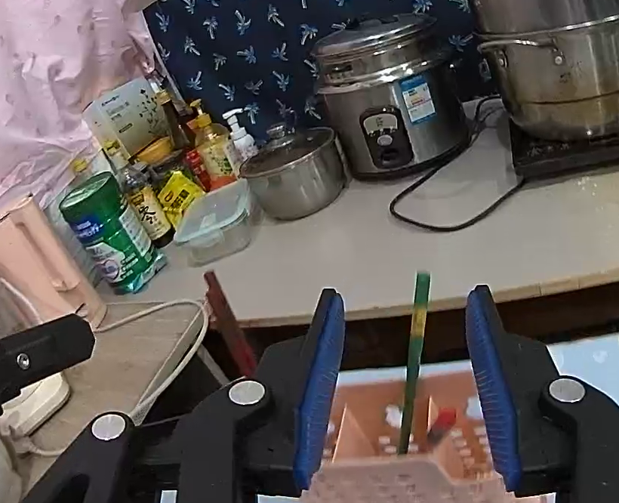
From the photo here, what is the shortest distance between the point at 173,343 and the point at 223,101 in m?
0.771

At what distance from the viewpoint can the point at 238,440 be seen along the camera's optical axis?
2.93 inches

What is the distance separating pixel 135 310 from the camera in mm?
739

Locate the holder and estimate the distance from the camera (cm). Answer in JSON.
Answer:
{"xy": [425, 489], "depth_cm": 26.6}

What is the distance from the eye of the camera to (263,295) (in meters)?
0.679

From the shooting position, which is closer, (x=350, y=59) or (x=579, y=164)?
(x=579, y=164)

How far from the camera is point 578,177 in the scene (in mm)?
584

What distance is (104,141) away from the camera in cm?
103.3

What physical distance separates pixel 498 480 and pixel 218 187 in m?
0.873

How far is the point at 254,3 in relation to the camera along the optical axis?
38.60 inches

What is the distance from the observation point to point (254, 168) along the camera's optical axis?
0.836 m

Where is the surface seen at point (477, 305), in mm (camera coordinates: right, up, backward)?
(41, -14, -110)

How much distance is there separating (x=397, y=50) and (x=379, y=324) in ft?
1.412

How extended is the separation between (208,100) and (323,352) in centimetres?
119.5

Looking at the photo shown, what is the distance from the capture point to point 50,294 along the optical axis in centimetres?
67.7

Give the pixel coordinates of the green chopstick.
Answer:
(417, 353)

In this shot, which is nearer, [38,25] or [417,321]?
[417,321]

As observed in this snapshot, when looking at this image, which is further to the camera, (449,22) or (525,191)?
(449,22)

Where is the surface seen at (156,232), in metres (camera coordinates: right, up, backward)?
(-0.335, 0.032, -0.983)
